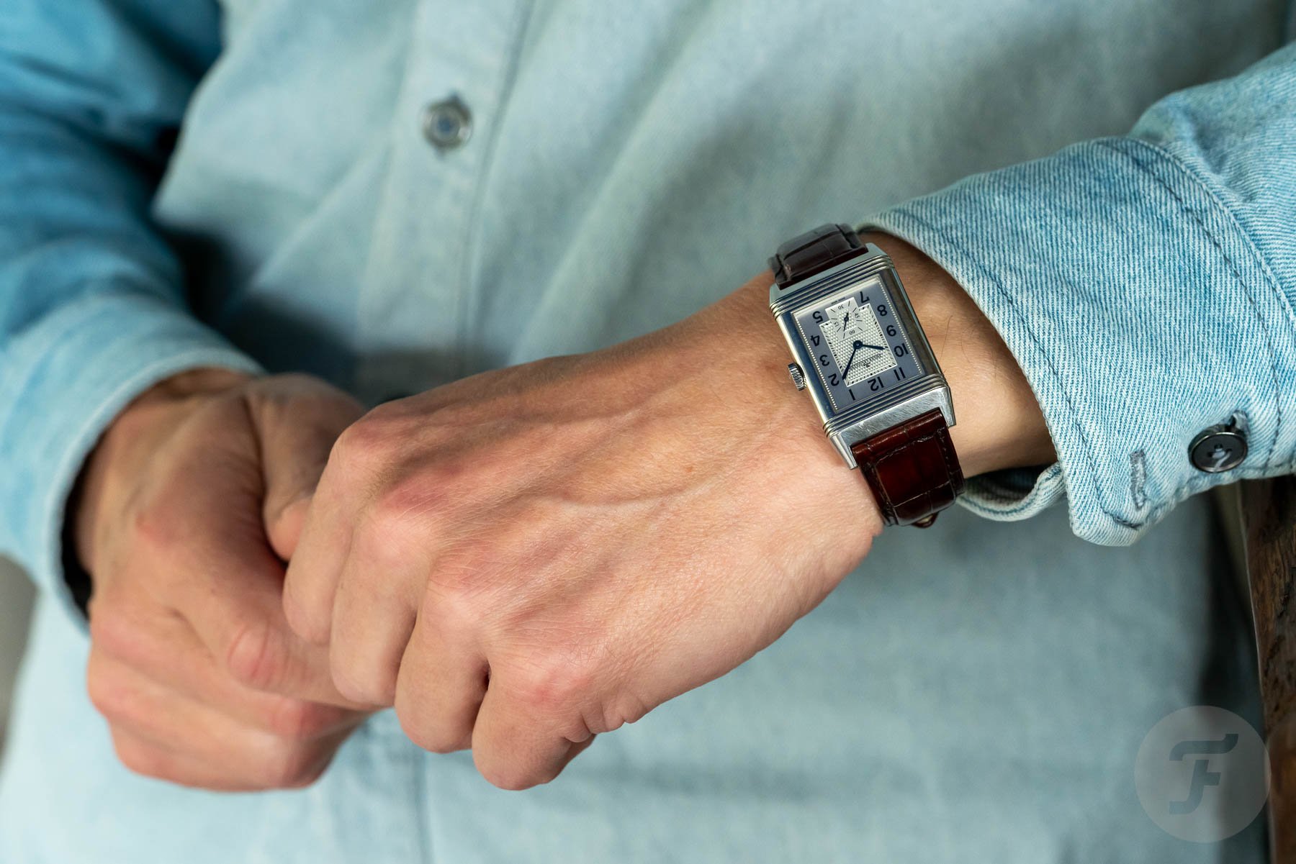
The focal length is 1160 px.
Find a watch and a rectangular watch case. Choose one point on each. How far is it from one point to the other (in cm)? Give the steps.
Watch: at (868, 370), depth ~ 23.2 cm
Rectangular watch case: at (887, 402), depth ~ 22.7 cm
Difference across the image ~ 0.7 cm
Depth difference = 23.2 - 22.7 = 0.5 cm
Total distance = sqrt(difference across the image**2 + depth difference**2) = sqrt(0.7**2 + 0.5**2) = 0.9 cm
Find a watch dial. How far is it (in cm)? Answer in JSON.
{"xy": [858, 344], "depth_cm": 23.2}
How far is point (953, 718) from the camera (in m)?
0.331
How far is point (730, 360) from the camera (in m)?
0.248
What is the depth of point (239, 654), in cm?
29.1
